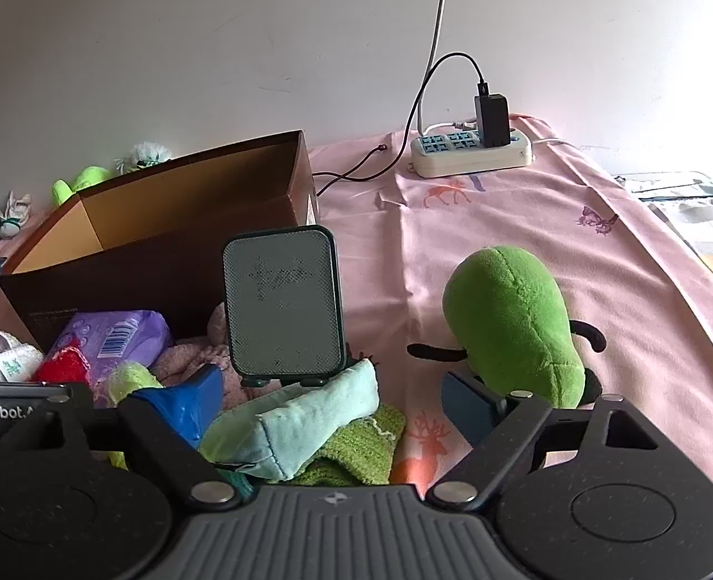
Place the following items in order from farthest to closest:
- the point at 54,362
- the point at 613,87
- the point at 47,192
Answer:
the point at 47,192 > the point at 613,87 > the point at 54,362

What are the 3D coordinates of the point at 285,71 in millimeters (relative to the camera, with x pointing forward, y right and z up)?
(638, -122, 379)

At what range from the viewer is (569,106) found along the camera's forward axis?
675 millimetres

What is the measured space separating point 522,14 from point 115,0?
2.444ft

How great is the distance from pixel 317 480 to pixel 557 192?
16.44 inches

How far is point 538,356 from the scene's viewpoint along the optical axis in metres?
0.20

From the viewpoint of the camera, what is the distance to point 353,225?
1.510 ft

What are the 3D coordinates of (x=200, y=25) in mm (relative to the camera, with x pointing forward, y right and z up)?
(571, -268, 460)

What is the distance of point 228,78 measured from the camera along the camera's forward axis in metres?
0.64

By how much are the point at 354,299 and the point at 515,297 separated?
6.27 inches

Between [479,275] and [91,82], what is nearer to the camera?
[479,275]

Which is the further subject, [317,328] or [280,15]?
[280,15]

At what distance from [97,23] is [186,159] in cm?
44.7

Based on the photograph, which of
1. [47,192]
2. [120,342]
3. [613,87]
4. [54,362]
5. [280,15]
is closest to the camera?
[54,362]

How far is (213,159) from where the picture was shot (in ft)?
1.47

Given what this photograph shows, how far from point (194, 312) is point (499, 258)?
0.24 m

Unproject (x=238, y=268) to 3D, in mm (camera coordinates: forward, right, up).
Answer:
(227, -67, 12)

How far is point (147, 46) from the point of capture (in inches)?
22.84

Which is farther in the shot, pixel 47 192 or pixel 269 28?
pixel 47 192

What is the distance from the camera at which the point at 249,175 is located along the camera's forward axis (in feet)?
1.53

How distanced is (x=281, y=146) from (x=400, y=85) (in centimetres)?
33.5

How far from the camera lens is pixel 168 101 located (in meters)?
0.65

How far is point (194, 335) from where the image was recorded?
33.5 centimetres
